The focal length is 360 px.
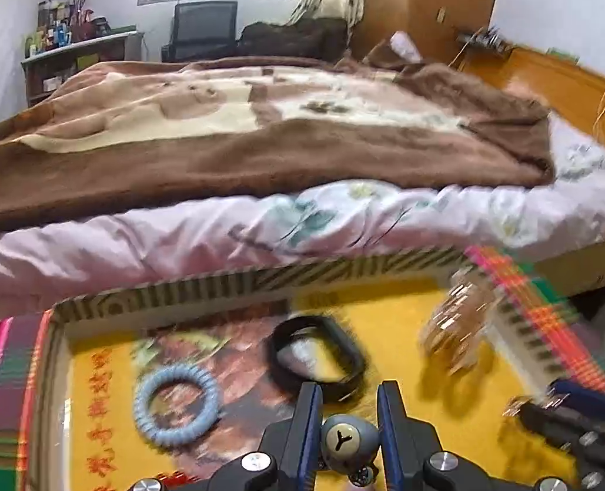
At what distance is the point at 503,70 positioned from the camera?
1.531 meters

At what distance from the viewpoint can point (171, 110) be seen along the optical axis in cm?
78.8

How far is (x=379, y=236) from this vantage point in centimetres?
48.6

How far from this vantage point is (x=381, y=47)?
168.2 cm

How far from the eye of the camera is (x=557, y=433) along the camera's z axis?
120mm

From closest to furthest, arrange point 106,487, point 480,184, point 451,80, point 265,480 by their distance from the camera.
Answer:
point 265,480
point 106,487
point 480,184
point 451,80

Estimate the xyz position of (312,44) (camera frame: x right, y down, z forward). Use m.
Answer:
(0.021, -1.280, 2.037)

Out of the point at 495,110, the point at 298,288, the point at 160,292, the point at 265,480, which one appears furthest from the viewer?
the point at 495,110

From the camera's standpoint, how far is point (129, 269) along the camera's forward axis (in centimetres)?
41.5

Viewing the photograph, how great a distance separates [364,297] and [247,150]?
0.436 meters

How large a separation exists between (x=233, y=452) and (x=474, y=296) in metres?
0.178

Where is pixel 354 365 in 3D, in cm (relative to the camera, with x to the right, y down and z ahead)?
(3.0, 7.1, 20.4)

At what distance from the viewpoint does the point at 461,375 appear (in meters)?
0.218

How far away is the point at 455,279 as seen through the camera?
0.230 m

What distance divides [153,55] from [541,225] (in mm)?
2484

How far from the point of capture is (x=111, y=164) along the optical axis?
55.2cm

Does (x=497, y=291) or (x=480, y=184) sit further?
(x=480, y=184)

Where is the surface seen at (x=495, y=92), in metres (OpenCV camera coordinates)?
(0.737, -0.647, 1.210)

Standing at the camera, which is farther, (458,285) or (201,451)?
(458,285)

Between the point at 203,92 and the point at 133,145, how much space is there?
0.339 meters

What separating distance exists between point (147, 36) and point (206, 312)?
255.3 cm

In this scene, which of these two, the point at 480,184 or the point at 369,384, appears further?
the point at 480,184

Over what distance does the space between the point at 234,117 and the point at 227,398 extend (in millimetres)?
716
